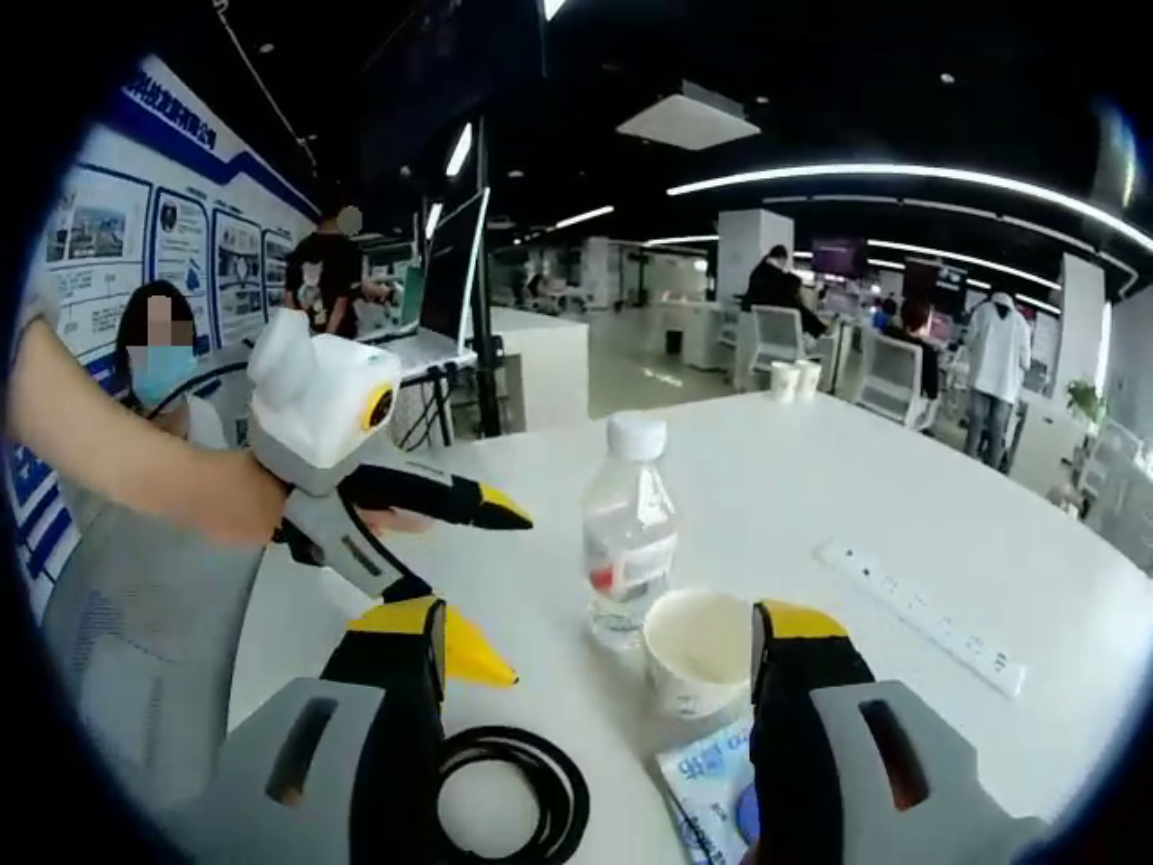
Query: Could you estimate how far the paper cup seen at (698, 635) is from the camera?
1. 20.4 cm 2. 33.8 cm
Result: 1
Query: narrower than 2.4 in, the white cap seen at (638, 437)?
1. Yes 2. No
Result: 1
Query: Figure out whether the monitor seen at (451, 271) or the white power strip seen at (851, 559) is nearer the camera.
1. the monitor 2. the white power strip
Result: 2
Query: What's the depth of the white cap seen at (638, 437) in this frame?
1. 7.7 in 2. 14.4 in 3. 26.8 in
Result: 1
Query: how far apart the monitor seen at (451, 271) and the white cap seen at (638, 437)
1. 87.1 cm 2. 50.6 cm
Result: 2
